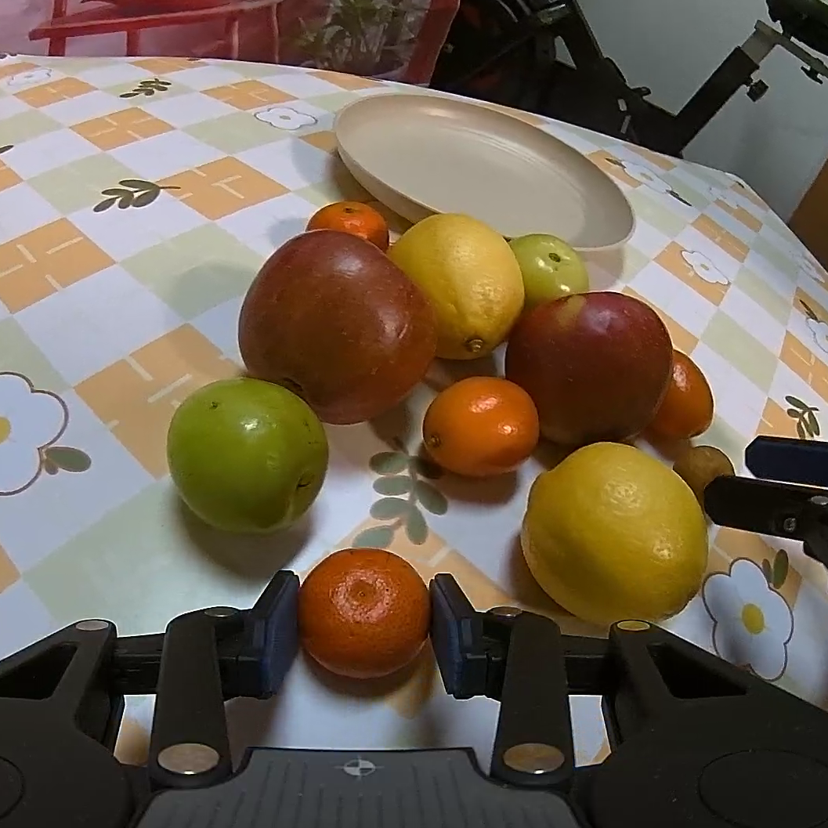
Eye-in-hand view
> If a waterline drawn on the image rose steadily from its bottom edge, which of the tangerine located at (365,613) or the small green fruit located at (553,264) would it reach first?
the tangerine
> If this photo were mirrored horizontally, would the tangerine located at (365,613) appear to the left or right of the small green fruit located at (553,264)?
right
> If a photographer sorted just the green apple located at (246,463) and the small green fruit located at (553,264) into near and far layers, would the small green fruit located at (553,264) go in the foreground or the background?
the background
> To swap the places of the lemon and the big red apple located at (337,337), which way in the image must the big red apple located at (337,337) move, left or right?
right
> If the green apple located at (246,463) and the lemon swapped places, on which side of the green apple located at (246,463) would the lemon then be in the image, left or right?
left
